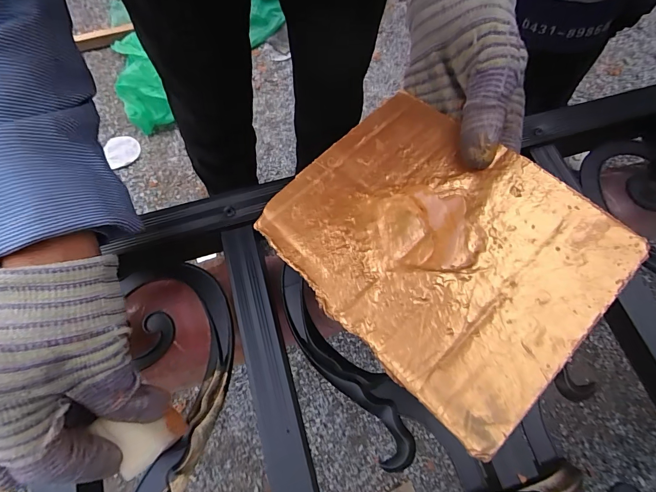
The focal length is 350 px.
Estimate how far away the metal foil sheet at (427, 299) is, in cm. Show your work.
Opposite edges: (312, 161), (566, 361)
Actual size: about 17.9 cm
Size in the image = sqrt((566 - 312)^2 + (361 - 161)^2) = 323 px
Distance = focal length * actual size / size in the image = 350 * 17.9 / 323 = 19.4 cm
